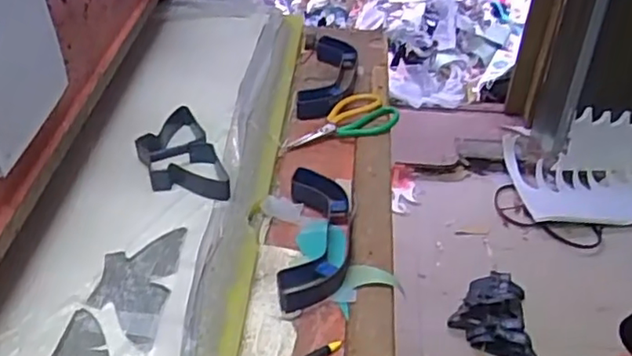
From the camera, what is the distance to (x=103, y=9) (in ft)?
3.008

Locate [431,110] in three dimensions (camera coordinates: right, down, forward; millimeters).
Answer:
(514, -298, 2793)

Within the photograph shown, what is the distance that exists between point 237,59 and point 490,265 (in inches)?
48.47

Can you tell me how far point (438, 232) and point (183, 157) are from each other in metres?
1.469

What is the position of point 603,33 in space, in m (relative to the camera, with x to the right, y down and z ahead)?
(1.074, -0.541, 2.348)

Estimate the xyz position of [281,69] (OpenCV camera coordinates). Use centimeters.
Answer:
(-6.2, -19.6, 113.5)

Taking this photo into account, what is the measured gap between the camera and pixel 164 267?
2.450 ft

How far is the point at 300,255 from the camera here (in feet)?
2.588

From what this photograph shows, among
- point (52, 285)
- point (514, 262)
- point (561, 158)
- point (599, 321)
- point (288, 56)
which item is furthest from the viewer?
point (561, 158)

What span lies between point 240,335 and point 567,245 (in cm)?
175.1

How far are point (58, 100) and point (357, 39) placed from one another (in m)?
0.655

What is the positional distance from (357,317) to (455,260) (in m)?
1.448

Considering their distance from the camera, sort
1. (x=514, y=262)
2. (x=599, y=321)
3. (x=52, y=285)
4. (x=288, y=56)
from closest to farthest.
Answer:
(x=52, y=285)
(x=288, y=56)
(x=599, y=321)
(x=514, y=262)

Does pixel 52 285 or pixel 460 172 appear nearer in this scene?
pixel 52 285

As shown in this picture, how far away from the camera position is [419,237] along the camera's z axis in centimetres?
217.3

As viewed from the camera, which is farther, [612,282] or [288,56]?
[612,282]

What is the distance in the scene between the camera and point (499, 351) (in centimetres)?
178.6

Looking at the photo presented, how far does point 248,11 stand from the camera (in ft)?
4.191

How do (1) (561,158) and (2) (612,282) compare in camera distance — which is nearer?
(2) (612,282)

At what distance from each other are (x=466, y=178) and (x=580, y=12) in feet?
2.461

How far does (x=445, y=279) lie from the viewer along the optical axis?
6.659 ft

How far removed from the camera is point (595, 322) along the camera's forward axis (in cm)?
189.1

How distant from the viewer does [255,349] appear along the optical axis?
687 millimetres
